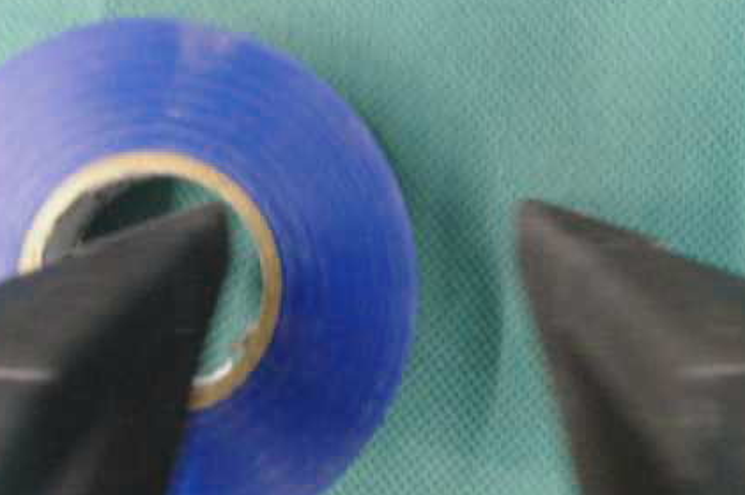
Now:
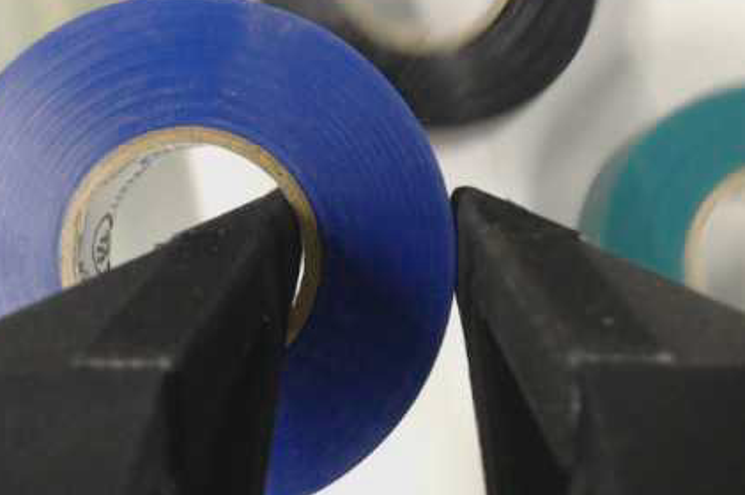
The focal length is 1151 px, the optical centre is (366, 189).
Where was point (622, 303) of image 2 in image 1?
on the gripper
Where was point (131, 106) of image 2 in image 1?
moved
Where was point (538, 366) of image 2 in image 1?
on the gripper
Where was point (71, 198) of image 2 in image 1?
moved
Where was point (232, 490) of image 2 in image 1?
on the gripper
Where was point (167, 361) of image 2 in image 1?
on the gripper
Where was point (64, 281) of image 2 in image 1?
moved
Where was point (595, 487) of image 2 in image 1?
on the gripper
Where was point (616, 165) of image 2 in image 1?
out of view
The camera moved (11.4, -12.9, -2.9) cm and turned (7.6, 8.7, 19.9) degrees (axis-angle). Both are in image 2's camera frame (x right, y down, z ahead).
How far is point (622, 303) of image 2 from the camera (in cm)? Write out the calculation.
Match in image 1: it moves with the camera, so can't triangulate
Estimated depth ≈ 10.4 cm
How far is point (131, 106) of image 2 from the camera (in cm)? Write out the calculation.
Match in image 1: it moved, so can't triangulate
Estimated depth ≈ 13.6 cm
